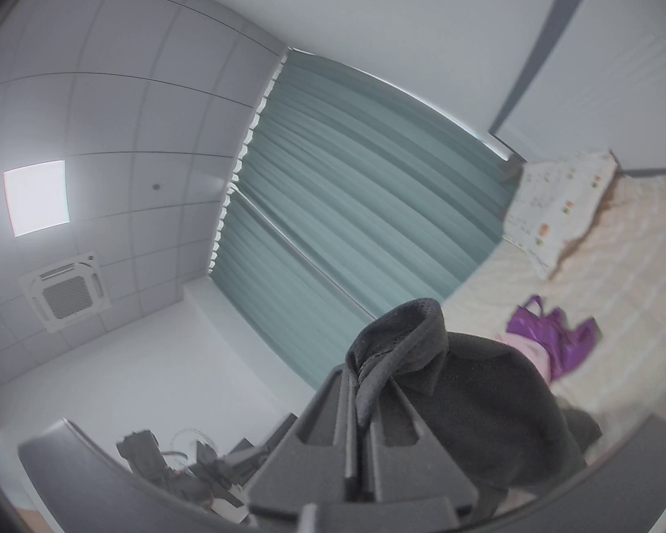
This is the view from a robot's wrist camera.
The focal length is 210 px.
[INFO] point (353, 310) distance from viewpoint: 206.9cm.
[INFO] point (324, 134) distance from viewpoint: 166.9cm.
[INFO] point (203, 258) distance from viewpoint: 295.3cm.
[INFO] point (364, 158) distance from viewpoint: 158.0cm.
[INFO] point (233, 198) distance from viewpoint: 245.1cm.
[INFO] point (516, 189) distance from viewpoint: 111.7cm.
